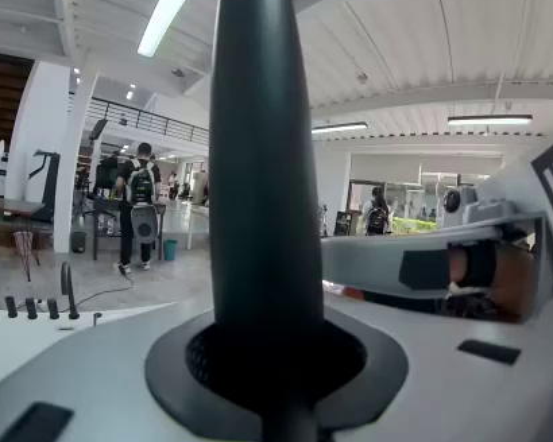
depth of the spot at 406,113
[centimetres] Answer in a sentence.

In this image, the depth of the spot at 406,113 is roughly 278.8cm.

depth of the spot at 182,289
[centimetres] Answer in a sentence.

In this image, the depth of the spot at 182,289 is roughly 216.8cm.

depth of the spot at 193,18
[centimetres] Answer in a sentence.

In this image, the depth of the spot at 193,18 is roughly 129.3cm.

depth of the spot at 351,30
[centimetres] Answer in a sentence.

In this image, the depth of the spot at 351,30 is roughly 131.7cm.

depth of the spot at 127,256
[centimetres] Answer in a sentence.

In this image, the depth of the spot at 127,256 is roughly 214.6cm.

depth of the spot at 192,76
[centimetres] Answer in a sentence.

In this image, the depth of the spot at 192,76 is roughly 243.5cm.

